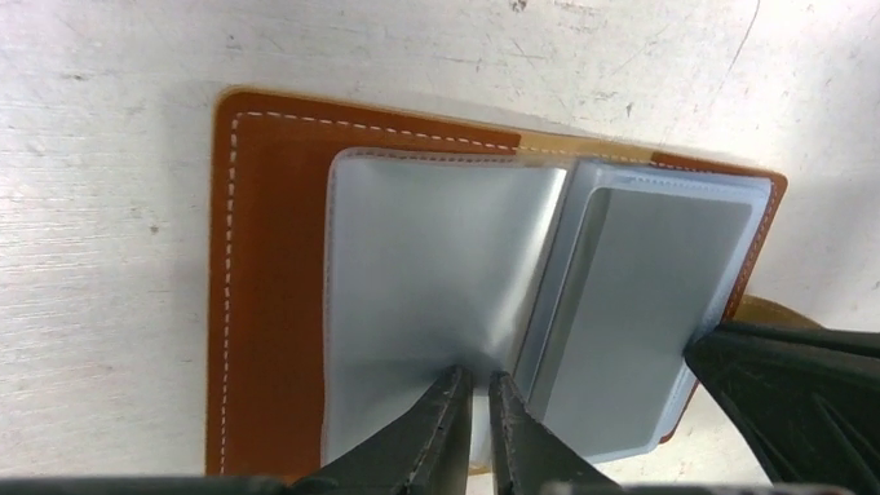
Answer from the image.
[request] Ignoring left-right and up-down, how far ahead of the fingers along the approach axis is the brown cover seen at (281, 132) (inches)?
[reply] 0.4 inches more.
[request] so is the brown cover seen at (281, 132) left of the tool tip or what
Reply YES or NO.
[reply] YES
